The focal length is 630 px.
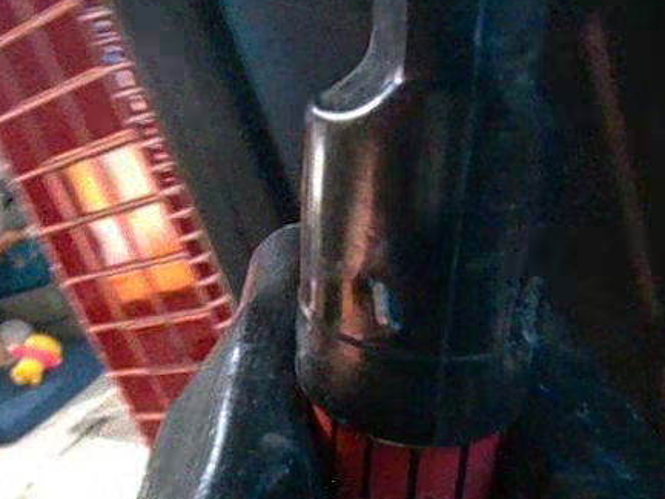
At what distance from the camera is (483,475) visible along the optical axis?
6.2 centimetres

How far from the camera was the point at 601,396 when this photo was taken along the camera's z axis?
0.062 meters

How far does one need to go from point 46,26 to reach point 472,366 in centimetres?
49.2

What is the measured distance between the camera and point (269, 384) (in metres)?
0.062

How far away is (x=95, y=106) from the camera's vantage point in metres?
0.471

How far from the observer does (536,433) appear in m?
0.060

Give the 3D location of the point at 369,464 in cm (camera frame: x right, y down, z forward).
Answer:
(0.4, 2.1, 6.1)

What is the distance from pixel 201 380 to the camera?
66mm

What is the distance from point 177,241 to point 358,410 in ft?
1.477

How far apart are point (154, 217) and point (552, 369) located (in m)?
0.456

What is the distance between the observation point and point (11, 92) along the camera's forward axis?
0.495m

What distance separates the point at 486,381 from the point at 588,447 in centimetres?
1.1

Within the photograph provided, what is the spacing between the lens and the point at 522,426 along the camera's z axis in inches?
2.42

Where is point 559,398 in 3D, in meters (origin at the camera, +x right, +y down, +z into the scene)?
(0.022, 0.015, 0.061)

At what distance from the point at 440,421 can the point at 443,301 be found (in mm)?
12

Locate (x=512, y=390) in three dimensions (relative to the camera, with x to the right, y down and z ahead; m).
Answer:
(0.017, 0.013, 0.059)

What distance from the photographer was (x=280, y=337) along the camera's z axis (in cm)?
6.8

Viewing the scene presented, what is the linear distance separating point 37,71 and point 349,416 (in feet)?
1.638
